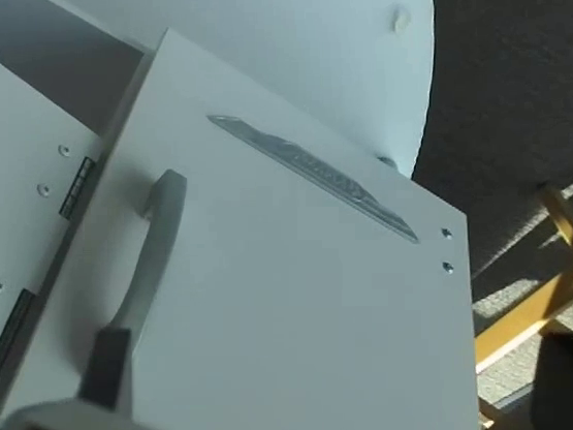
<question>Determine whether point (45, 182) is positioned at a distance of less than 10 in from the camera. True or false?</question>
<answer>False</answer>
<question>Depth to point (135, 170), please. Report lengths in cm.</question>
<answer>39.0 cm</answer>
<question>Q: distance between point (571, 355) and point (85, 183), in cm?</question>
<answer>28.4 cm</answer>
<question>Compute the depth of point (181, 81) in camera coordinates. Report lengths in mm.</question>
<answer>454 mm</answer>
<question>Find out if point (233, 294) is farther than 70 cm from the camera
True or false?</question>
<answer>False</answer>
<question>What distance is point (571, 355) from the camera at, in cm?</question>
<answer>14.4 cm</answer>
